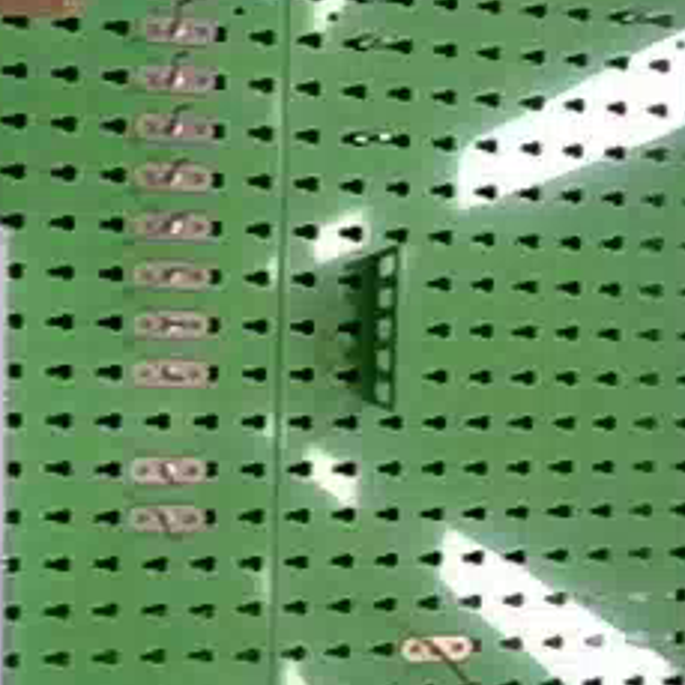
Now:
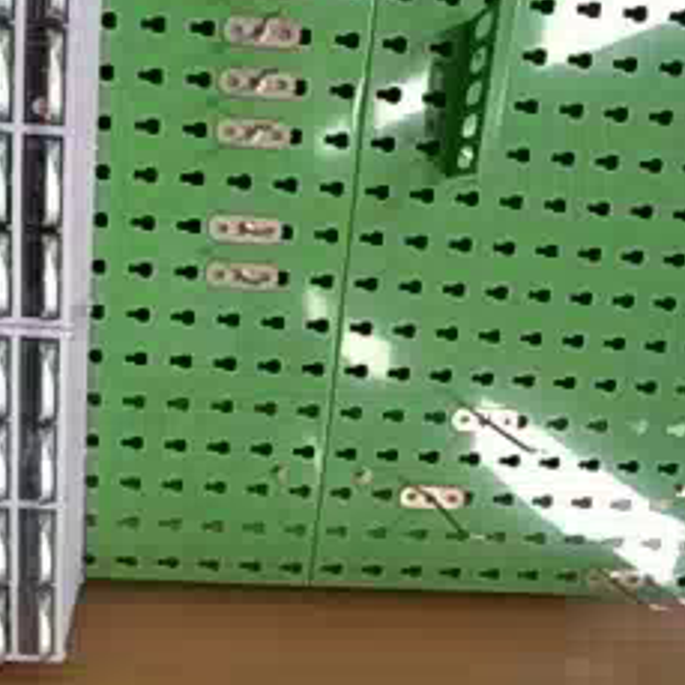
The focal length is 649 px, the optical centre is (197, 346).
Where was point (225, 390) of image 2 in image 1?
[157, 639]
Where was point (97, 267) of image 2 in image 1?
[10, 518]
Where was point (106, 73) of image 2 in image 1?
[13, 321]
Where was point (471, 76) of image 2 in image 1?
[380, 311]
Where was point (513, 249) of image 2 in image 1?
[442, 470]
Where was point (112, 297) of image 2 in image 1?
[28, 548]
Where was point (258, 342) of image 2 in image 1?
[188, 586]
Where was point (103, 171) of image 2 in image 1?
[14, 420]
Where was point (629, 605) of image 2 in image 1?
out of view
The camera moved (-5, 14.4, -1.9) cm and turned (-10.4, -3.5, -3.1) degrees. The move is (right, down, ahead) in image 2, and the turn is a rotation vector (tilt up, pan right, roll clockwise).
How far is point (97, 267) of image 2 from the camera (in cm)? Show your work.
Same point in image 1: (10, 518)
Lens distortion: small
Without the rotation = (10, 518) rotated by (10.4, 3.5, 3.1) degrees = (52, 386)
Disparity in y = 386 - 267 = 119 px
Pixels from centre = 386 - 346 = 40 px
Depth = (focal length * move down - pixels from centre * move ahead) / disparity = (649 * 14.4 - 40 * (-1.9)) / 119 = (9345.6 - (-76)) / 119 = 9421.6 / 119 = 79.2 cm
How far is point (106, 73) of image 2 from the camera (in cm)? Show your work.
Same point in image 1: (13, 321)
Lens distortion: small
Without the rotation = (13, 321) rotated by (10.4, 3.5, 3.1) degrees = (56, 193)
Disparity in y = 193 - 73 = 120 px
Pixels from centre = 193 - 346 = -153 px
Depth = (focal length * move down - pixels from centre * move ahead) / disparity = (649 * 14.4 - (-153) * (-1.9)) / 120 = (9345.6 - 290.7) / 120 = 9054.9 / 120 = 75.5 cm
